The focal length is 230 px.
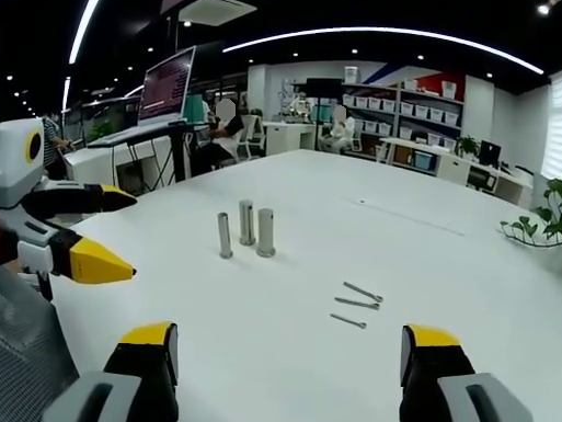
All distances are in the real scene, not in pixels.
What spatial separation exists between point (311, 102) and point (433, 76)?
116.80 inches

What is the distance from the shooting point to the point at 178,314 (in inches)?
8.33

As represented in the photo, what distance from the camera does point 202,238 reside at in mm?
357

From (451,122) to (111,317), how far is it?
5547 mm

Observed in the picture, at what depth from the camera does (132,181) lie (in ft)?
7.340

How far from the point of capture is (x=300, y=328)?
208 millimetres

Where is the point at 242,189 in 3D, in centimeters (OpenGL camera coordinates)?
(-9.7, 5.6, -58.3)

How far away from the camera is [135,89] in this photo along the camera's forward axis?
452.7 centimetres

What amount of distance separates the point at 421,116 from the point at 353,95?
1648 millimetres

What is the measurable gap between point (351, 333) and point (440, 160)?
2848mm

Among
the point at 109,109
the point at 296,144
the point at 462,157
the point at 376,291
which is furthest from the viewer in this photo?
the point at 109,109

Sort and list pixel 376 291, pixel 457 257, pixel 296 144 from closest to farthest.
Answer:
pixel 376 291 → pixel 457 257 → pixel 296 144

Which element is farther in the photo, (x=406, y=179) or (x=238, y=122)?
(x=238, y=122)

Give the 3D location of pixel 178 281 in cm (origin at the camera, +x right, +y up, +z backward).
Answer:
(-12.8, -8.6, -26.0)

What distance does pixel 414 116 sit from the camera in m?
4.108

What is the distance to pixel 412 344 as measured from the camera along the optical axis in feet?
0.337

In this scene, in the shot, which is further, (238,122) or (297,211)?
(238,122)

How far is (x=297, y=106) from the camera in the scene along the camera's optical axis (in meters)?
4.550

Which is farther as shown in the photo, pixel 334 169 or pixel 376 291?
pixel 334 169

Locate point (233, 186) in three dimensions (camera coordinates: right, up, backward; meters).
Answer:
(-0.123, 0.064, -0.601)

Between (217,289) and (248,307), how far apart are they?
0.046 metres

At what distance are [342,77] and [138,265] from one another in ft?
19.637

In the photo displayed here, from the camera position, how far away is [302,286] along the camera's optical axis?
0.265m
